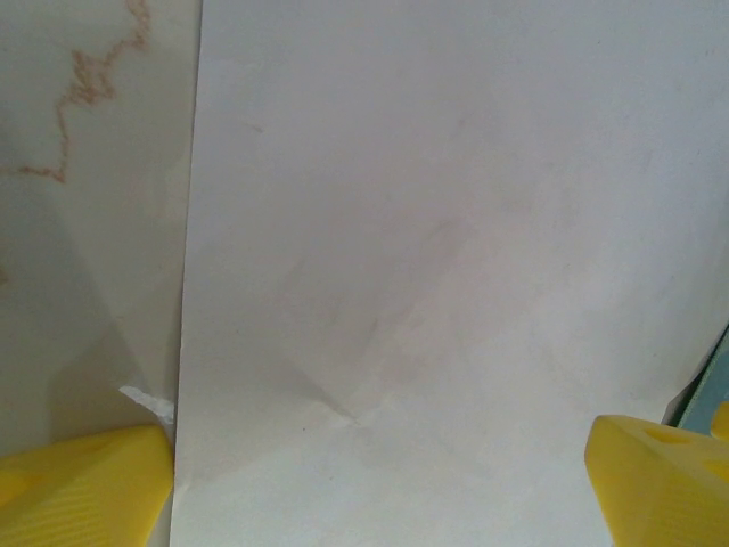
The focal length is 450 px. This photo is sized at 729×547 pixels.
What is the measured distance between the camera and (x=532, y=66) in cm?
10.9

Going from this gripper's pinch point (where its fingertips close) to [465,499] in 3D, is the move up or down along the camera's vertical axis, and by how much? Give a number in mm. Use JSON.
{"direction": "down", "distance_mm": 42}

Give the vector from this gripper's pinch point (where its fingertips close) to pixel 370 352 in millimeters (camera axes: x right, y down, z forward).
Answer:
(0, -15, 17)

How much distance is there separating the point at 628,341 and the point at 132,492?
17.2cm

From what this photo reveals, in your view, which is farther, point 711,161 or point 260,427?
point 711,161

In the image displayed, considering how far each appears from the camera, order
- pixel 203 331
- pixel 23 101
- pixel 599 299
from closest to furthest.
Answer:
pixel 23 101
pixel 203 331
pixel 599 299

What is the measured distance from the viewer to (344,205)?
95mm

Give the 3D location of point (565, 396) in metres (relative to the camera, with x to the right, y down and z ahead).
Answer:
(0.073, 0.045, 0.162)

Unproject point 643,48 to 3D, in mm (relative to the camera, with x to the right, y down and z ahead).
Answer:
(79, -64, 126)

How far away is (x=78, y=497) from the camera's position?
0.225 ft

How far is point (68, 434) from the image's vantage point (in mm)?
81

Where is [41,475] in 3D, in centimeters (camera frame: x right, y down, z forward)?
(-5.1, 3.2, 6.9)

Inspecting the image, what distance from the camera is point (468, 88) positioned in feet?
0.333

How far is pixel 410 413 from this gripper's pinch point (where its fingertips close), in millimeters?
33

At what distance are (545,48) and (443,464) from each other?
120 mm

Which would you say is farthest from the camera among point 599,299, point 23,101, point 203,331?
point 599,299

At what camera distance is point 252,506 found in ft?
0.350

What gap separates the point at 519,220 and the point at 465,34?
50 millimetres

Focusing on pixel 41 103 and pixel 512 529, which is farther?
pixel 512 529

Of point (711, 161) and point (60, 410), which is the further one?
point (711, 161)

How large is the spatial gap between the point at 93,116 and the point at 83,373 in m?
0.044

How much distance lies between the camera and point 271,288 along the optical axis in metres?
0.093

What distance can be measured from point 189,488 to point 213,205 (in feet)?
0.204

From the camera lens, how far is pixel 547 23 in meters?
0.107

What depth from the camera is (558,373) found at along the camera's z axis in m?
0.155

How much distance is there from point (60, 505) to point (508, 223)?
11.1cm

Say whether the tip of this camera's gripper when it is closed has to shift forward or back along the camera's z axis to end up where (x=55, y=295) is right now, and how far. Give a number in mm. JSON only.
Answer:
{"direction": "back", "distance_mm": 20}
